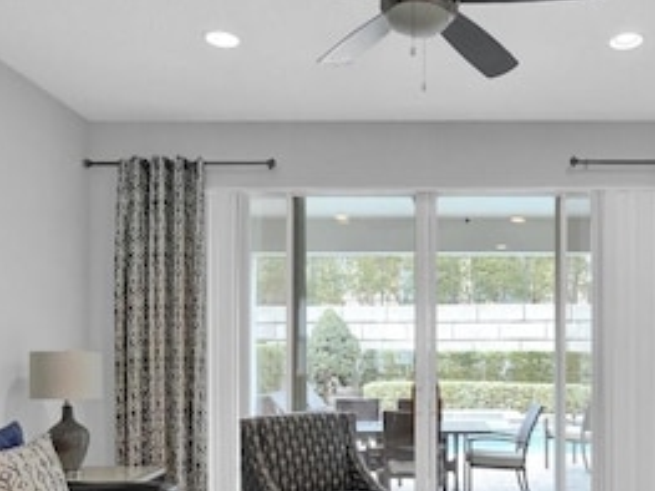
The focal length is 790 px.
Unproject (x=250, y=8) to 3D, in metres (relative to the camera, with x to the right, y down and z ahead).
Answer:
(-0.31, -1.00, 3.66)

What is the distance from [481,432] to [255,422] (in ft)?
5.55

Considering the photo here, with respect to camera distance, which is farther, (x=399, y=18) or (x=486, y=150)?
(x=486, y=150)

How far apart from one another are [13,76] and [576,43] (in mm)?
2946

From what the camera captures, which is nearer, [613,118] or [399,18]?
[399,18]

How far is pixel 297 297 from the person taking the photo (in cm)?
533

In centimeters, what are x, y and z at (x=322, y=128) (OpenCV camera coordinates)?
(-1, -74, 532)

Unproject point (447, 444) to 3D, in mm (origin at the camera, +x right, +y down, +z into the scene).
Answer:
(807, 1342, 5123)

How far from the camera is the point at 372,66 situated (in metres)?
4.27

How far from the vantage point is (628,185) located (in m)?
5.02

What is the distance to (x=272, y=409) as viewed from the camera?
5.22m

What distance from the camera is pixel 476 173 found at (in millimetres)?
5160

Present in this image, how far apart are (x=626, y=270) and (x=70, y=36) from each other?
11.3 feet

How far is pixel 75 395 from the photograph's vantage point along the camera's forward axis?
424cm

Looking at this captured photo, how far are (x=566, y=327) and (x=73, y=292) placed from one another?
10.4ft

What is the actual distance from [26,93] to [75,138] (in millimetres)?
633

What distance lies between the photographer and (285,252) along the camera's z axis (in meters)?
5.35

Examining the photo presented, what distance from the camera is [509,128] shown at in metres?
5.16

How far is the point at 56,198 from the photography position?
198 inches

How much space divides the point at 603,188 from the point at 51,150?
3.40 metres
